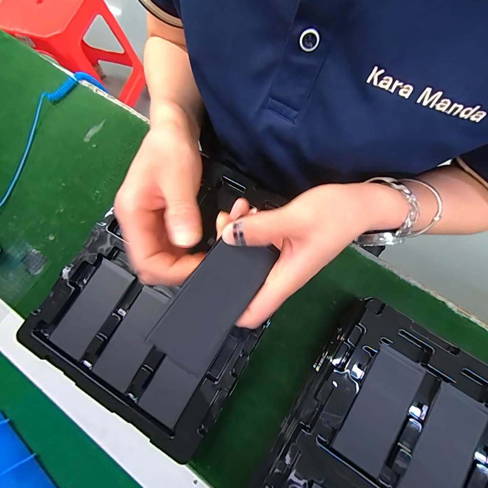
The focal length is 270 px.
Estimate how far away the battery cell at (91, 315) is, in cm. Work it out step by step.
Edges: (120, 267), (63, 351)
Real span ≈ 10.9 cm
Span in pixels = √((120 − 63)² + (351 − 267)²) = 102 px
Depth = focal length × real span ÷ span in pixels = 270 × 10.9 ÷ 102 = 28.9 cm
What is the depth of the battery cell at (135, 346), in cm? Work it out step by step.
Edges: (161, 292), (106, 383)
Real span ≈ 10.8 cm
Span in pixels = √((161 − 106)² + (383 − 292)²) = 106 px
Depth = focal length × real span ÷ span in pixels = 270 × 10.8 ÷ 106 = 27.5 cm
